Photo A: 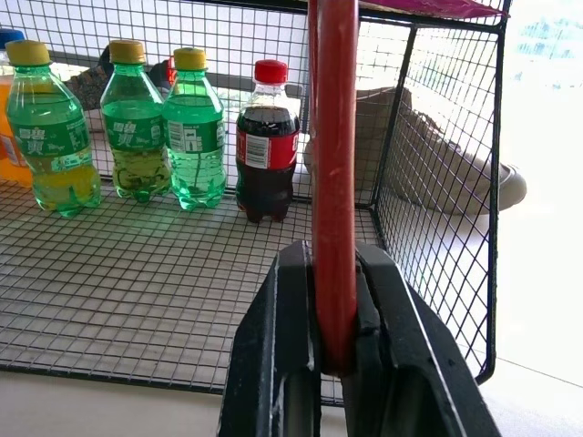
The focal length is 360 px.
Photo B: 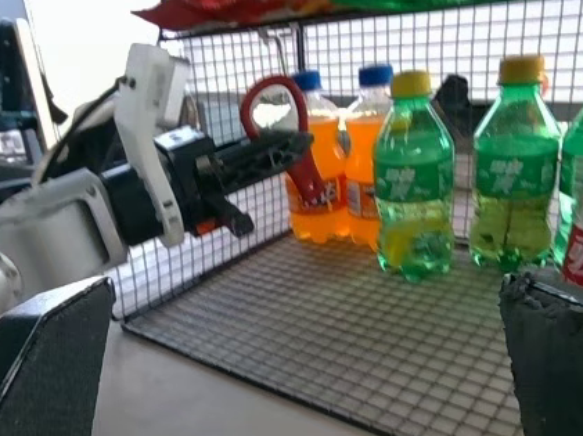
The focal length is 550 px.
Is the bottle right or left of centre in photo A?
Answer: left
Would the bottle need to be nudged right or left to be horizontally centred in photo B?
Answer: left
